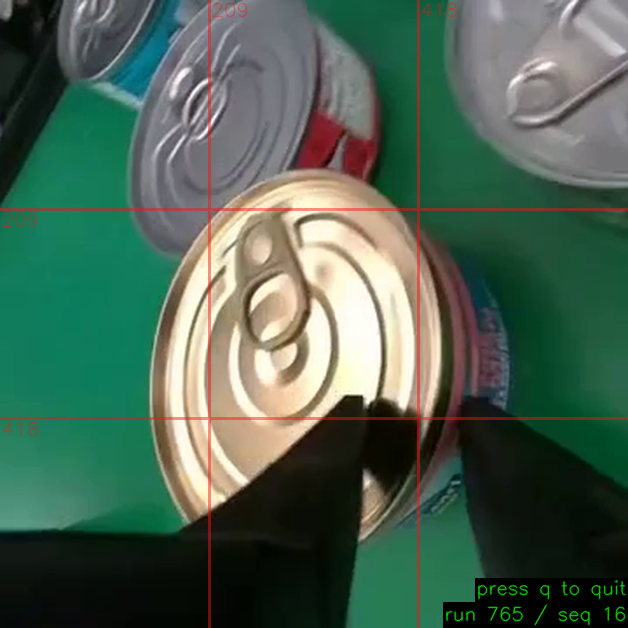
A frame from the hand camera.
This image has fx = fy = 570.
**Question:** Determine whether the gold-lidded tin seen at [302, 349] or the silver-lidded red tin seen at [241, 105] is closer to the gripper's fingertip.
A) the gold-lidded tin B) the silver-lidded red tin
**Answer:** A) the gold-lidded tin

